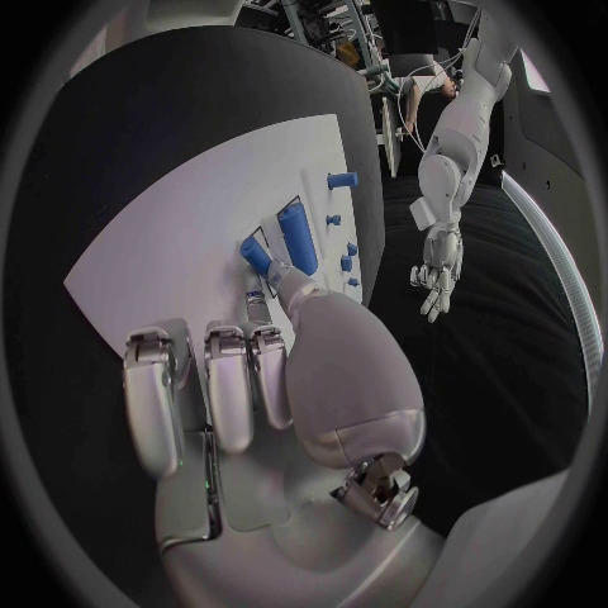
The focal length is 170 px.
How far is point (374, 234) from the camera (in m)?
0.548
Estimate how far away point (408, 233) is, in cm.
129.6
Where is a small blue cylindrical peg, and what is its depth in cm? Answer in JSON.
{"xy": [338, 180], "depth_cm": 21.7}
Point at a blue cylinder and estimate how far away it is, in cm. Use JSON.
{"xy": [294, 224], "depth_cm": 15.1}
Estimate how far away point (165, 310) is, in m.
0.095
